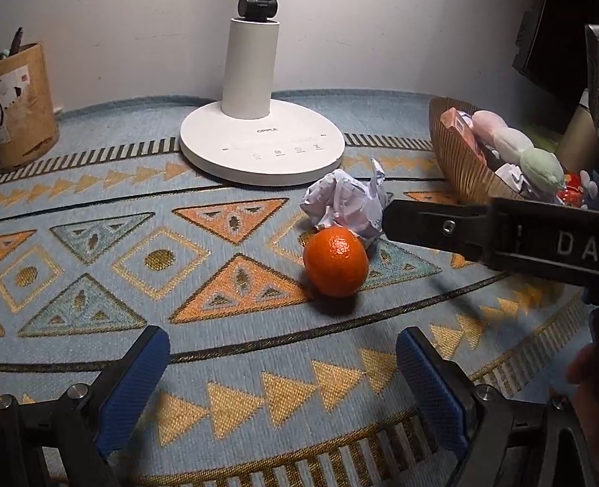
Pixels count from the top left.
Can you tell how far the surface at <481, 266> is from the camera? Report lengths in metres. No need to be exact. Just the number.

0.22

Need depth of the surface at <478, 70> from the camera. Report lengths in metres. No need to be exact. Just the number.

0.38

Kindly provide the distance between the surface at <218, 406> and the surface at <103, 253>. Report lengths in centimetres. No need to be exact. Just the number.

12

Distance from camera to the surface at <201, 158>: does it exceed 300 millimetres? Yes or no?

no

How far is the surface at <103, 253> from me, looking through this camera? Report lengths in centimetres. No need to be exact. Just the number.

16

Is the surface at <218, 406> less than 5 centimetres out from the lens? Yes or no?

no

